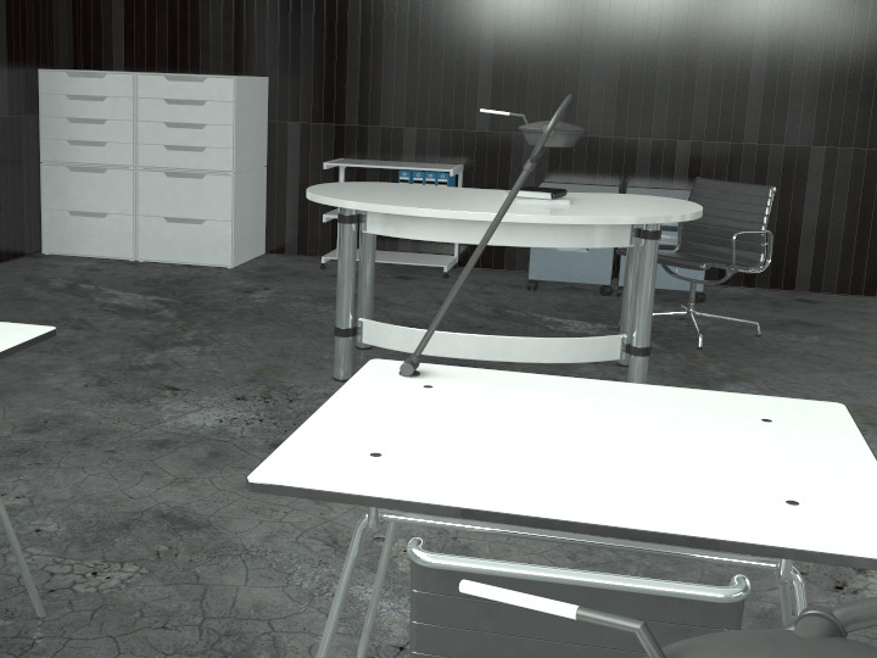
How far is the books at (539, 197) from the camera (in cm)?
434.3
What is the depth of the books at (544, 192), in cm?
429.5
